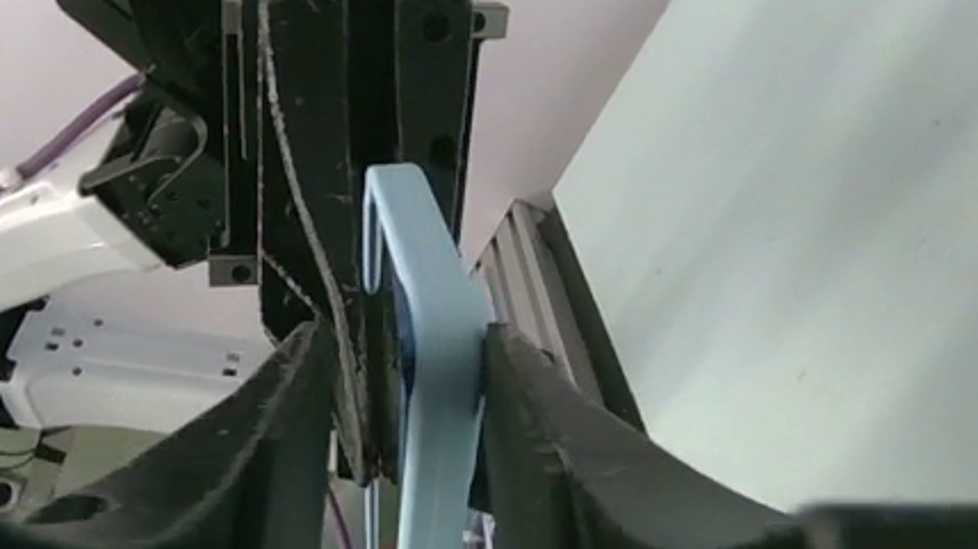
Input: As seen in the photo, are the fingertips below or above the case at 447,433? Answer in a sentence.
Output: In the photo, the fingertips are above the case at 447,433.
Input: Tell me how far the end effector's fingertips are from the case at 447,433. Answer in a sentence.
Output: Measured from the fingertips, the case at 447,433 is 17 millimetres away.
